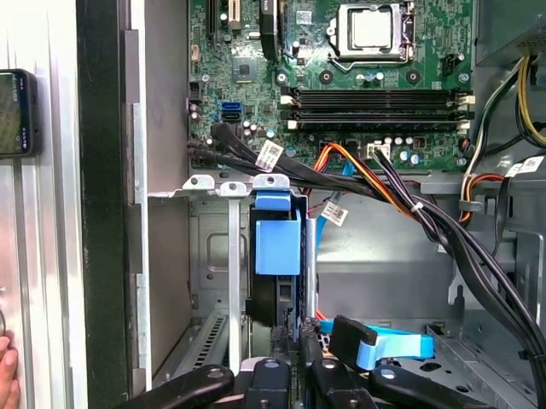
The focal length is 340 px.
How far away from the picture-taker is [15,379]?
0.335 metres

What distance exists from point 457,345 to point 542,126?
0.208 meters

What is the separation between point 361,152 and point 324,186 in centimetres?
6.3

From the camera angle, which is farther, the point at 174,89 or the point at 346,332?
the point at 174,89

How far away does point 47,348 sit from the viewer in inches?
13.07

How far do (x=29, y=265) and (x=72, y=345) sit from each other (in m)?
0.090

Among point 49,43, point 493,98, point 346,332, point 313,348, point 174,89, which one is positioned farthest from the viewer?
point 49,43

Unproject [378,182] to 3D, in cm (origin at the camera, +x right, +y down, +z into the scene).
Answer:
(7.6, -1.8, 24.4)

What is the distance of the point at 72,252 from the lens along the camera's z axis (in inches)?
12.78

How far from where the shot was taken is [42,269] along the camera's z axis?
32.7cm

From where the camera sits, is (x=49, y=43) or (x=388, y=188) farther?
(x=49, y=43)

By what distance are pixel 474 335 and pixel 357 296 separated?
0.344ft

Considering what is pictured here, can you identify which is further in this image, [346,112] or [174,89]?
[346,112]

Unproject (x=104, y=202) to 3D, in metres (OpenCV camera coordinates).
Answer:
(-0.072, -0.003, 0.143)

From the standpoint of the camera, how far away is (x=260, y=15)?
22.5 centimetres

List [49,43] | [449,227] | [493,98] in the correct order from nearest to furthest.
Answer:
[449,227]
[493,98]
[49,43]

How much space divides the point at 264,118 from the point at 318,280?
157 millimetres

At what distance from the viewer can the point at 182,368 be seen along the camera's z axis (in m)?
0.216

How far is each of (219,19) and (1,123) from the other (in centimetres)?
22.2

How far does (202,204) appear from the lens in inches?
12.41

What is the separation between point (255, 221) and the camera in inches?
6.36

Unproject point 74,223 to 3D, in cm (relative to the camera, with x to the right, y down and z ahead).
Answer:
(-19.1, 1.5, 32.3)

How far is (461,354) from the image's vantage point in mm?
271
